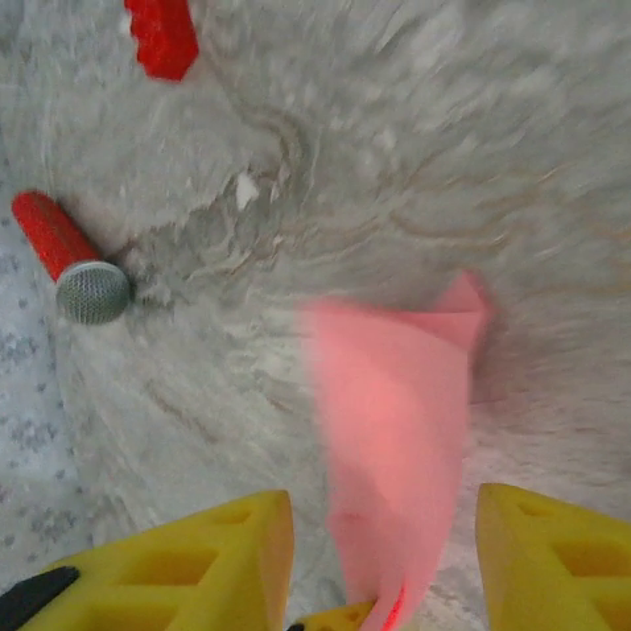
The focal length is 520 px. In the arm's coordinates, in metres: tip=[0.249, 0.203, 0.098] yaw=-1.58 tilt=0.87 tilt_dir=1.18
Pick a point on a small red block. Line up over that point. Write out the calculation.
Small red block: pixel (163, 33)
Going straight down, the gripper lands at: (597, 405)
Offset right in the picture ≈ -0.227 m
Offset up in the picture ≈ 0.160 m
Picture right, in the arm's axes = (cos(yaw), sin(yaw)) = (cos(-1.58), sin(-1.58)) = (-0.009, -1.000)
Picture up, in the arm's axes = (-sin(yaw), cos(yaw)) = (1.000, -0.009)
Move = offset right × picture right + offset up × picture up = -0.227 × (-0.009, -1.000) + 0.160 × (1.000, -0.009) = (0.162, 0.226) m
Target = tip + move = (0.249, 0.203) + (0.162, 0.226) = (0.411, 0.429) m
Distance to move = √(0.162² + 0.226²) = 0.278 m
Lined up to begin with (within 0.02 m)? 0.278 ≥ 0.02, so no
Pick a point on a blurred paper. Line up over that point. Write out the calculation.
Blurred paper: pixel (391, 409)
Going straight down, the gripper lands at: (597, 405)
Offset right in the picture ≈ -0.084 m
Offset up in the picture ≈ -0.021 m
Picture right, in the arm's axes = (cos(yaw), sin(yaw)) = (cos(-1.58), sin(-1.58)) = (-0.009, -1.000)
Picture up, in the arm's axes = (-sin(yaw), cos(yaw)) = (1.000, -0.009)
Move = offset right × picture right + offset up × picture up = -0.084 × (-0.009, -1.000) + (-0.021) × (1.000, -0.009) = (-0.020, 0.084) m
Target = tip + move = (0.249, 0.203) + (-0.020, 0.084) = (0.229, 0.287) m
Distance to move = √((-0.020)² + 0.084²) = 0.086 m
Lined up to begin with (within 0.02 m)? 0.086 ≥ 0.02, so no
